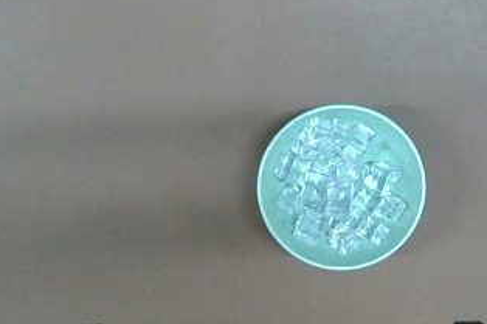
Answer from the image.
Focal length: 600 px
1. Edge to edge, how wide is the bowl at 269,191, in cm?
13.8 cm
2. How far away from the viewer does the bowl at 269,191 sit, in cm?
50.3 cm
